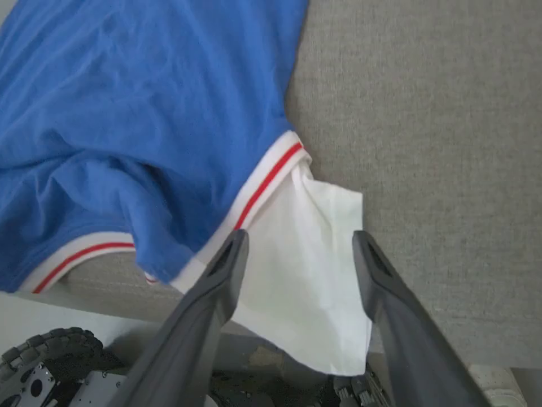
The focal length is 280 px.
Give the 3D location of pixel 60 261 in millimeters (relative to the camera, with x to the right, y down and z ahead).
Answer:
(-160, 44, 225)

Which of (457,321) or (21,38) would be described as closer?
(457,321)

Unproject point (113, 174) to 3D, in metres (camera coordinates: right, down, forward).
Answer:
(-0.111, -0.021, 0.209)

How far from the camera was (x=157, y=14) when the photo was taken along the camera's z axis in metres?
0.237

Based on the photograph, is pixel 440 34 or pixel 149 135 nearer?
pixel 440 34

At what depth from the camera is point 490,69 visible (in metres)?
0.146

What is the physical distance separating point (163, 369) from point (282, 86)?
0.168 meters

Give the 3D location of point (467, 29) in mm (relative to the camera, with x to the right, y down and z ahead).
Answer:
(118, -106, 154)

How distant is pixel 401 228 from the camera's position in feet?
0.475

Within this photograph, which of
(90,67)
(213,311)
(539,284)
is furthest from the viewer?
(90,67)

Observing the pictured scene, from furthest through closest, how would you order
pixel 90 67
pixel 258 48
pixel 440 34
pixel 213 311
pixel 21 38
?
pixel 21 38 > pixel 90 67 > pixel 258 48 > pixel 440 34 > pixel 213 311

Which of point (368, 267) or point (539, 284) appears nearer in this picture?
point (368, 267)

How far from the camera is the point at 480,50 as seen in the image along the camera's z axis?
15.0 cm

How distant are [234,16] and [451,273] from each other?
227 mm

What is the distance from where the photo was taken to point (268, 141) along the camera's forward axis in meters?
0.177

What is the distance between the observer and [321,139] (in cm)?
16.8

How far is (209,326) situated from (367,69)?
0.167 metres

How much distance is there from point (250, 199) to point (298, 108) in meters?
0.065

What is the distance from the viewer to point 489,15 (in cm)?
15.2

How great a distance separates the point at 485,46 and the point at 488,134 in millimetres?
57

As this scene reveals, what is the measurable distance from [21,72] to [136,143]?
177 millimetres

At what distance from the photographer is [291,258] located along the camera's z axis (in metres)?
0.165

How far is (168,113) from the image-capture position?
8.16 inches
